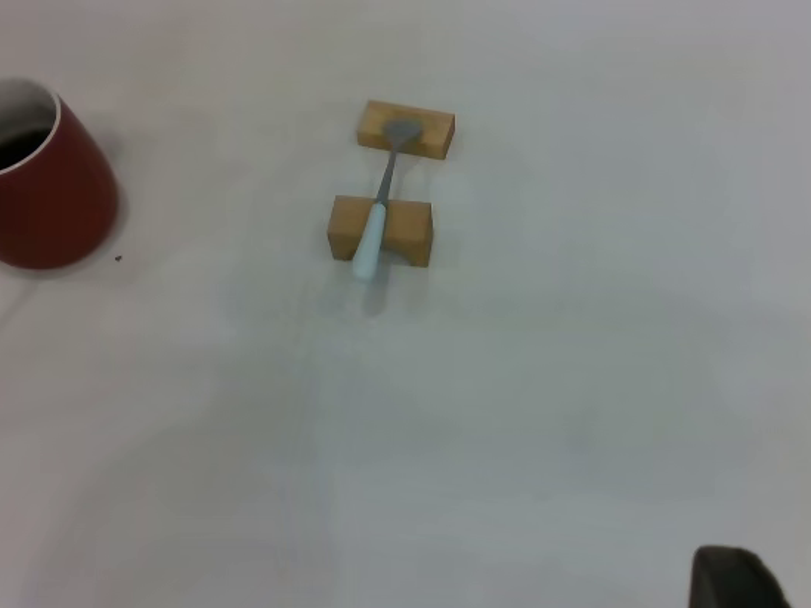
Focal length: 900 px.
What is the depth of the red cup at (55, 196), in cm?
54.8
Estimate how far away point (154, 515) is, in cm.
49.4
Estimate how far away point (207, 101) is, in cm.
64.7
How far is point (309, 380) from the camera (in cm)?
53.4
